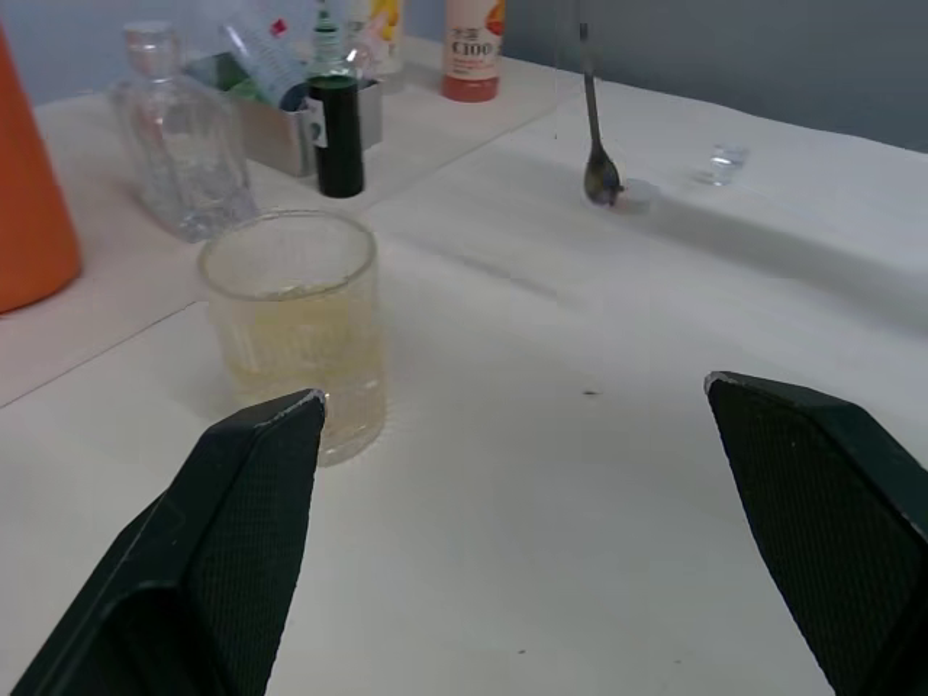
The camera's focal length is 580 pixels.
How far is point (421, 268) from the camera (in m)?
0.385
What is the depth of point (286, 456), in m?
0.083
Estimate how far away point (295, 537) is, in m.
0.084
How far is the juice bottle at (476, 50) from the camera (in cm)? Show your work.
Real size ≈ 5.9 cm
Endpoints: (446, 49), (501, 52)
Apparent size = √((501 − 446)² + (52 − 49)²) = 55 px
Depth = focal length × real size ÷ apparent size = 580 × 5.9 ÷ 55 = 62.2 cm
